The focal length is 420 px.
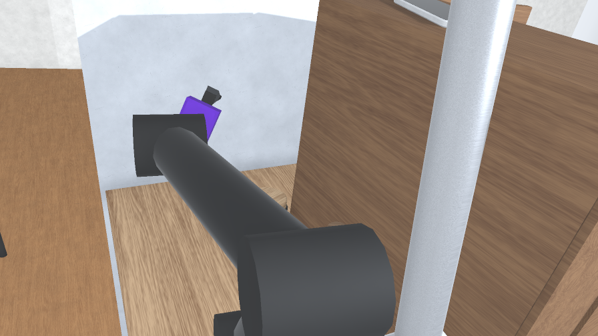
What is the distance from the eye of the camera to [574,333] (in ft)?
1.932

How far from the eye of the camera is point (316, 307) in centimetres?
25.7

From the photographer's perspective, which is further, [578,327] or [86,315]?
[86,315]

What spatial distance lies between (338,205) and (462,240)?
0.889 feet

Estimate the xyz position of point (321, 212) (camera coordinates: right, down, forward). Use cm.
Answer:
(3.6, 7.2, 68.5)

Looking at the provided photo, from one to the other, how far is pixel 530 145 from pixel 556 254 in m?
0.100

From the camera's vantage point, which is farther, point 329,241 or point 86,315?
point 86,315

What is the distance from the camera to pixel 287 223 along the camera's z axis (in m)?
0.319

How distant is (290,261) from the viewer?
0.862 ft

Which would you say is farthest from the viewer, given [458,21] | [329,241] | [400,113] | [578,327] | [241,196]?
[578,327]

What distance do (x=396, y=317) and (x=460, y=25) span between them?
409 mm

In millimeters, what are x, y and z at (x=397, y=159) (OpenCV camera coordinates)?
(121, -10, 518)

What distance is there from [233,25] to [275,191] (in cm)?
37.1

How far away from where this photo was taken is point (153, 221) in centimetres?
87.4

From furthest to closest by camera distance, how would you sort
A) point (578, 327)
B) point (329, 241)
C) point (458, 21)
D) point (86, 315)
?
point (86, 315), point (578, 327), point (458, 21), point (329, 241)

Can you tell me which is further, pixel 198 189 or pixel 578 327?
pixel 578 327

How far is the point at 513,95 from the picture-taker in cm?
38.1

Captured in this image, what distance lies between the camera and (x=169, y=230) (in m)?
0.855

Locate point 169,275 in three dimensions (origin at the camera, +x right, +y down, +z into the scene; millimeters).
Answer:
(-231, 192, 756)

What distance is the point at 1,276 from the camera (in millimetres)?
1688

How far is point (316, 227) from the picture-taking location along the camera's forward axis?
0.708 m

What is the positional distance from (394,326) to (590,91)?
0.393 metres

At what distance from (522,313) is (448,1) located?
50.2 cm
